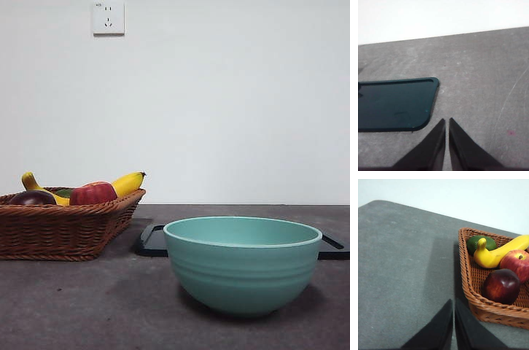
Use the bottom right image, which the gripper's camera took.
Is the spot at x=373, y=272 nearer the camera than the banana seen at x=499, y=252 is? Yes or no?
Yes.
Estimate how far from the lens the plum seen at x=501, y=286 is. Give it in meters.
Somewhere near 0.262m.
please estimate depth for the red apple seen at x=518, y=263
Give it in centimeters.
Looks like 31.8cm.
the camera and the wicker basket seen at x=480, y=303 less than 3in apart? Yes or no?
No.
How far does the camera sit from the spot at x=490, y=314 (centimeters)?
Close to 24.1cm.
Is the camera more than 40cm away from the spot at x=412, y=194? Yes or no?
Yes.
